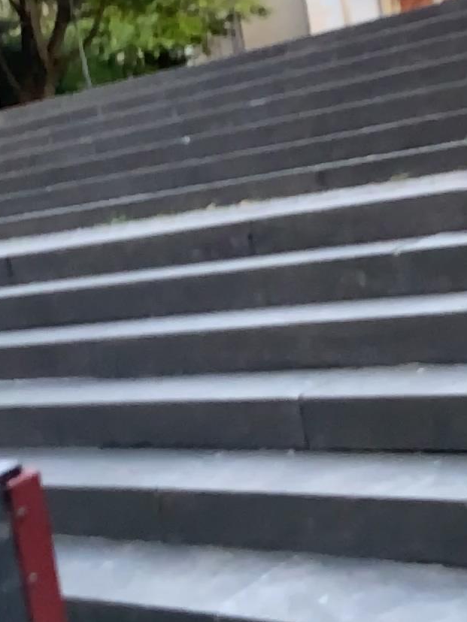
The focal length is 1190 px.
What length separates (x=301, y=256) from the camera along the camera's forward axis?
4.14 metres

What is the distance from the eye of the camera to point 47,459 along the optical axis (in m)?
3.65

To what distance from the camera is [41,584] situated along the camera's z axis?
1.90 m

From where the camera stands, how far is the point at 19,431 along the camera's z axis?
3960 mm

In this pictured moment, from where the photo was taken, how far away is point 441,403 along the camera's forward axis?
3044 mm

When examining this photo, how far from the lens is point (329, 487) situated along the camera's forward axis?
2961 mm

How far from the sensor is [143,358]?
387 cm

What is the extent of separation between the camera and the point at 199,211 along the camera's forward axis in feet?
16.2

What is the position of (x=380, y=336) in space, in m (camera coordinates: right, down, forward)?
(0.41, 0.07, 3.44)

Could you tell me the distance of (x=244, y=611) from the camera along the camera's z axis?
105 inches
